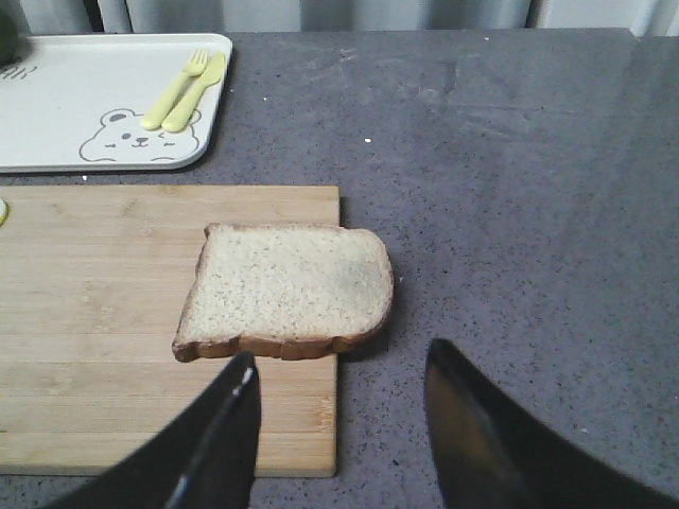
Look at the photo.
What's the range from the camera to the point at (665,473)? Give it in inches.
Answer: That's 11.6 in.
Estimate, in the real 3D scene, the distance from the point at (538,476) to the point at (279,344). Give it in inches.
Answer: The distance is about 10.6 in.
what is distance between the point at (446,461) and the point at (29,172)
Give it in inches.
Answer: Roughly 20.2 in in a straight line.
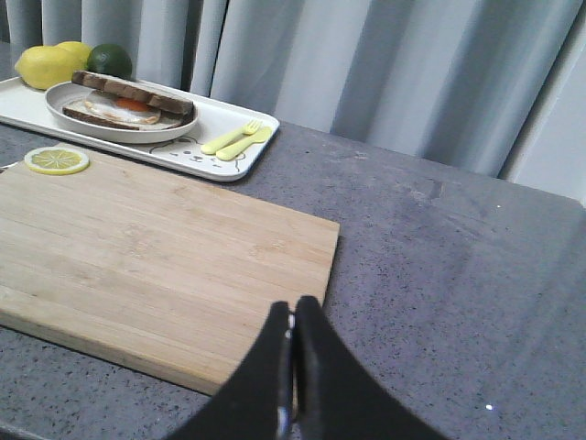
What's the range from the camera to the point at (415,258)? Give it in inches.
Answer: That's 19.2 in.
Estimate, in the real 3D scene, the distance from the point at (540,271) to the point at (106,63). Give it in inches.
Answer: The distance is about 26.1 in.
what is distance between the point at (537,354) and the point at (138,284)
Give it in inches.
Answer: Roughly 13.3 in in a straight line.
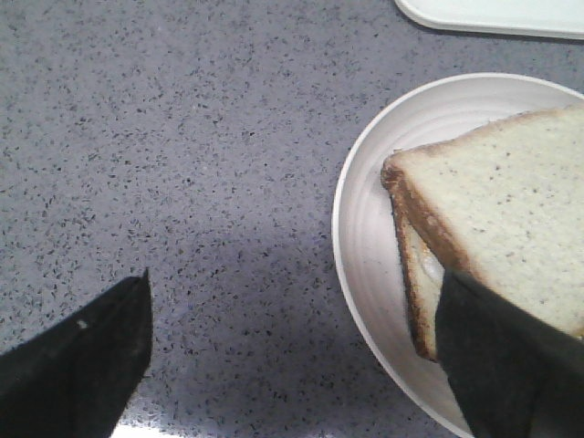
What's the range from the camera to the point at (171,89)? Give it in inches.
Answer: That's 10.6 in.
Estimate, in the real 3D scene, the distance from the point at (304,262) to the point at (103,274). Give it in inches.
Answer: The distance is about 4.0 in.
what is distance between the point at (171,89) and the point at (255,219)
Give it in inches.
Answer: Roughly 3.8 in in a straight line.
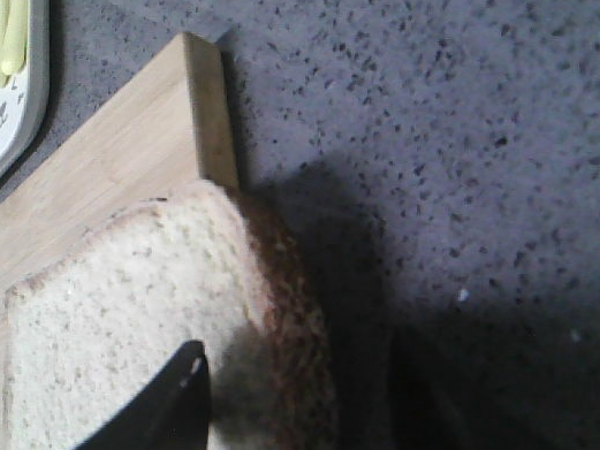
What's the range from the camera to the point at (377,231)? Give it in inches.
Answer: That's 5.8 in.
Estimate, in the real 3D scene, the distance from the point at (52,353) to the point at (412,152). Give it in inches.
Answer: The distance is about 5.2 in.
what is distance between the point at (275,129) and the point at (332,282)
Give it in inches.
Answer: Roughly 2.2 in in a straight line.
